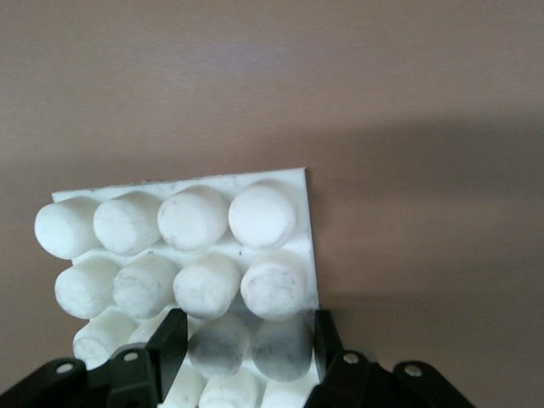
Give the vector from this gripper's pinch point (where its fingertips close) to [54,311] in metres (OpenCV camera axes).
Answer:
(-0.117, 0.002, 0.026)

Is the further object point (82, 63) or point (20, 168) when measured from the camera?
point (20, 168)

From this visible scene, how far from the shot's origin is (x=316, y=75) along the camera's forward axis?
13.0cm

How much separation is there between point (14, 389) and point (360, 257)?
130 millimetres

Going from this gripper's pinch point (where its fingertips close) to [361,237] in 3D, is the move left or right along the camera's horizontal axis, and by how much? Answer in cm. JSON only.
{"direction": "right", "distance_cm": 4.9}

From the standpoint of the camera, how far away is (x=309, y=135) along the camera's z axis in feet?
0.449

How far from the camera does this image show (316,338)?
0.446 feet

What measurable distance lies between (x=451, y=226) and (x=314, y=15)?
10.1cm

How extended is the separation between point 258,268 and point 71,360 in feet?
0.234

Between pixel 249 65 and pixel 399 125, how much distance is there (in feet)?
0.213

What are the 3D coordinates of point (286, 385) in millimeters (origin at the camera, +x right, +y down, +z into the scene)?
(5, 83, 150)

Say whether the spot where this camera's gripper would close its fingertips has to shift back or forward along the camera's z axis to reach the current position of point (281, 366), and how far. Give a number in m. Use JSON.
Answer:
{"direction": "back", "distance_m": 0.025}

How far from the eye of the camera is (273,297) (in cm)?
13.1

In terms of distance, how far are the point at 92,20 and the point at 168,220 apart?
0.094 meters

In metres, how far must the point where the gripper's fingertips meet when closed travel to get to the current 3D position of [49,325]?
0.126

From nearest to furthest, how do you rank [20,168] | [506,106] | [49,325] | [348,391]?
[348,391] → [506,106] → [20,168] → [49,325]

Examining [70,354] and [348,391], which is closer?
[348,391]

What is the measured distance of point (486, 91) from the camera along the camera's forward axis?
0.121m

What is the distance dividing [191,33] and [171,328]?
0.122 meters

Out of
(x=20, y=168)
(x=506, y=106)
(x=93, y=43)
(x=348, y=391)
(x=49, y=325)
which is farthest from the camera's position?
(x=49, y=325)

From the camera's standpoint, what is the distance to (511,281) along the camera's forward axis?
138 millimetres

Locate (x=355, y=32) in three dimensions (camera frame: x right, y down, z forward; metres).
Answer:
(0.031, -0.065, 0.124)

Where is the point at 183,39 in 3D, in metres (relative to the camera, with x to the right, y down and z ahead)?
(-0.038, -0.069, 0.136)

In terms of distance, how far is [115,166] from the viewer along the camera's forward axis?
15.7 centimetres

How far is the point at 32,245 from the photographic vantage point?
0.180 m

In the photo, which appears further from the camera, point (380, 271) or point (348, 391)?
point (380, 271)

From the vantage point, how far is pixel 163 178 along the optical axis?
15.4 cm
